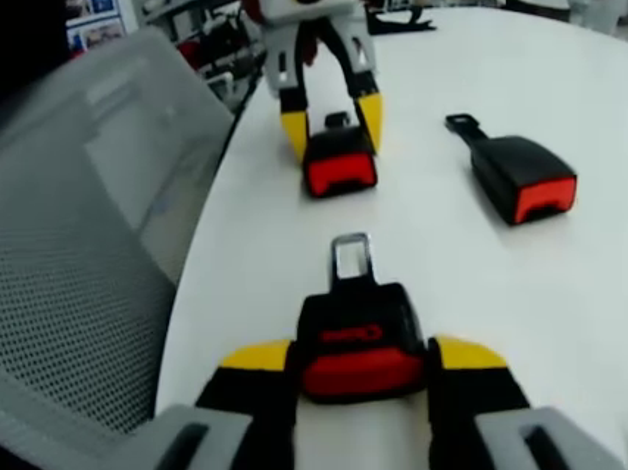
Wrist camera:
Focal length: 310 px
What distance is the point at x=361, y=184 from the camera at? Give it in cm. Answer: 20.9 centimetres
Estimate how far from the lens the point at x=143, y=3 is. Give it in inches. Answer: 67.5 inches
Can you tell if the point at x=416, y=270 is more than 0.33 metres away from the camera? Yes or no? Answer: no
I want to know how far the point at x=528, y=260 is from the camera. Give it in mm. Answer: 138 millimetres
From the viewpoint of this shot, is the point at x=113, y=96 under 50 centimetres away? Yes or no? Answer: yes
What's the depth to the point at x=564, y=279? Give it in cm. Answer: 12.2 centimetres
